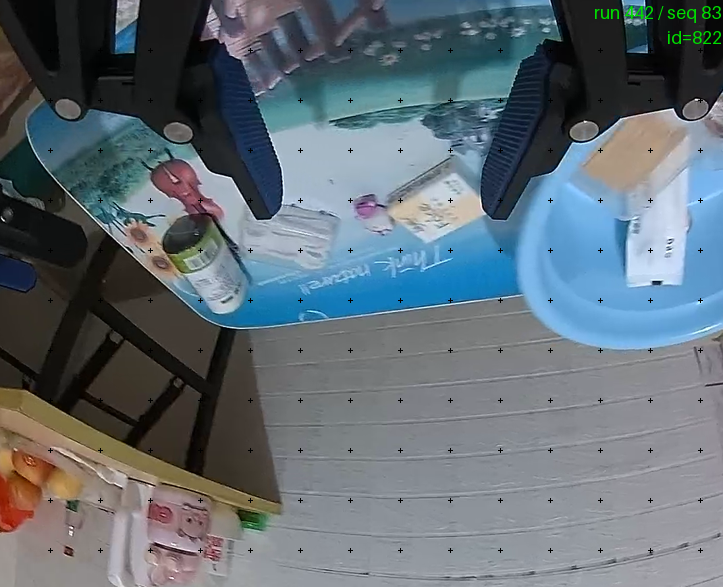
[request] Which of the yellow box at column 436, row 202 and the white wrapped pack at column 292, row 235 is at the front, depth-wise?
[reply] yellow box
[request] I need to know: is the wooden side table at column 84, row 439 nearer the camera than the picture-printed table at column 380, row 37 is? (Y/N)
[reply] N
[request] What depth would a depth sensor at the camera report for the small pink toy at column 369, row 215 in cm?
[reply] 30.2
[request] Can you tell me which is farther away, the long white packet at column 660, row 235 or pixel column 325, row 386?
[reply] pixel column 325, row 386
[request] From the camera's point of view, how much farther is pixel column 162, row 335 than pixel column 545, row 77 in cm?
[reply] 112.4
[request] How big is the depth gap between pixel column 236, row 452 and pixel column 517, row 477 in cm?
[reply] 21.6
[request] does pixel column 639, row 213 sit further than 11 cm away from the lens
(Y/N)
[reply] Y
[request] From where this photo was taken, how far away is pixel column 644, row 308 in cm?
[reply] 27.2
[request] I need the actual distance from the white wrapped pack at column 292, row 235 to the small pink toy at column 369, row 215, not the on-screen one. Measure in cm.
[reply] 6.7
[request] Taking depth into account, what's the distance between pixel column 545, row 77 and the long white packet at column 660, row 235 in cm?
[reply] 26.0
